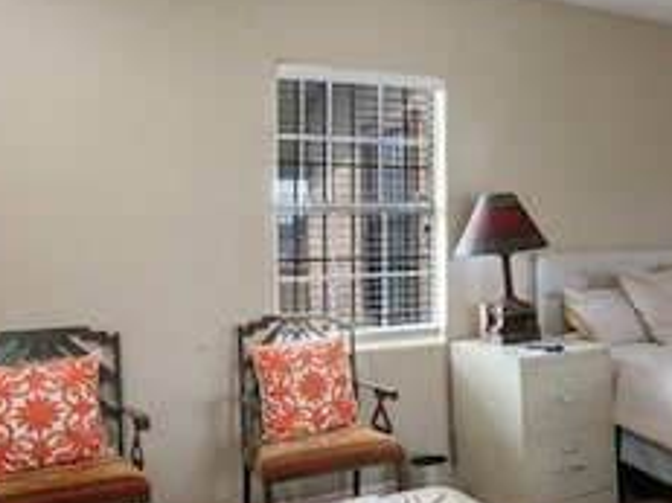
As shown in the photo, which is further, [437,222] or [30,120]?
[437,222]

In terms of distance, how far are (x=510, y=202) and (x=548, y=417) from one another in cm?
102

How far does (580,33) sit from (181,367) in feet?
8.53

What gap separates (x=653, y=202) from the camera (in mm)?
4461

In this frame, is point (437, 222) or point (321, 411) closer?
point (321, 411)

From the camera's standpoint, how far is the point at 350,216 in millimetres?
3985

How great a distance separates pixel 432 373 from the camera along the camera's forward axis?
3.97 meters

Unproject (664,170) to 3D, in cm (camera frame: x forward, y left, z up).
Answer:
(449, -192, 48)

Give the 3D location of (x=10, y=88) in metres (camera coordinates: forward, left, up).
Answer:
(3.40, 1.11, 0.60)

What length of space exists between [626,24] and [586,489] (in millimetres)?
2585

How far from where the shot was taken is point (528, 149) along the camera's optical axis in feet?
13.7

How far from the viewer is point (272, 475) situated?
3132mm

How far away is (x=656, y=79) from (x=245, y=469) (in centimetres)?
302

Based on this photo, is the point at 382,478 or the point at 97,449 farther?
the point at 382,478

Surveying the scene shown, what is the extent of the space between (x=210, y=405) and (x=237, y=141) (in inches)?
43.4

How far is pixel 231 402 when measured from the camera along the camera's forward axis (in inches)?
144

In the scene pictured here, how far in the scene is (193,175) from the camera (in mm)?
3628

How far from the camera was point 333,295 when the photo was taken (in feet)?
13.0

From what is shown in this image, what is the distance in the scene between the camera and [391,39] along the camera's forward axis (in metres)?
3.90

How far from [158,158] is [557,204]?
6.39 feet

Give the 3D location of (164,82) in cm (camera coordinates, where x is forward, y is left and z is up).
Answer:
(358, 63, 68)
